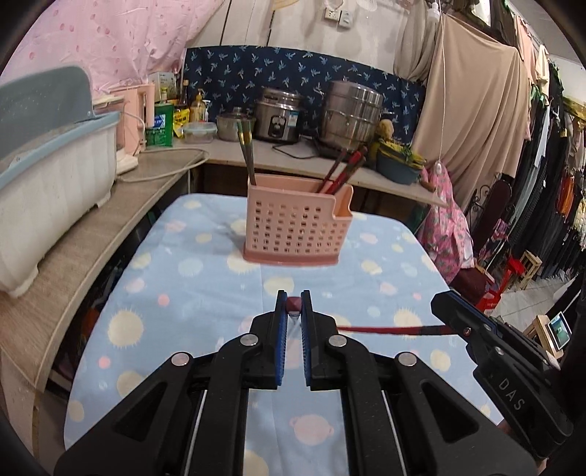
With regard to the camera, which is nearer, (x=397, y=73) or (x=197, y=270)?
(x=197, y=270)

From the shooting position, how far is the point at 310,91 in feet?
3.522

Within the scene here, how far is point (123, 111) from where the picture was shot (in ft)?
1.447

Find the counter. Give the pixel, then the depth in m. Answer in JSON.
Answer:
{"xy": [292, 162], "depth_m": 0.819}

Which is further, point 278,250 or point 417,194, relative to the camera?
point 417,194

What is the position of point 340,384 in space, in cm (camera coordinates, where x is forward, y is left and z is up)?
(6.1, -1.5, -4.8)

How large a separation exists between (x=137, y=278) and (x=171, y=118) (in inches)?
26.20

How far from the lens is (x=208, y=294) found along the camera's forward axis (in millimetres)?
327

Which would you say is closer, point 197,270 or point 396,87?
point 197,270

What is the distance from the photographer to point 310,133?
1.261 m

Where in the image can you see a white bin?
(51,190)

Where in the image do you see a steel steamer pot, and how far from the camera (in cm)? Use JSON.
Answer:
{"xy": [350, 117], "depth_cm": 83.9}

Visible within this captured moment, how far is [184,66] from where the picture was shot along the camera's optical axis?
2.998 ft

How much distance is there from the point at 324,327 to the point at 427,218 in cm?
113.9

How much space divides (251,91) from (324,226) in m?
1.102

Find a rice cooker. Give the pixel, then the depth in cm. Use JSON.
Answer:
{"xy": [278, 117], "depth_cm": 91.6}

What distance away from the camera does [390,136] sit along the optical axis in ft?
3.318

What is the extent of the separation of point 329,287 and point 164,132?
78.2cm

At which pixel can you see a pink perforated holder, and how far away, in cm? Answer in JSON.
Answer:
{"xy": [297, 223], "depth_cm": 36.8}

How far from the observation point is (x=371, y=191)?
947 mm

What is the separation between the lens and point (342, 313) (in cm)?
34.3

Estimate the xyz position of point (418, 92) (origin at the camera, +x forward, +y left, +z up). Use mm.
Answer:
(1012, -761, 890)
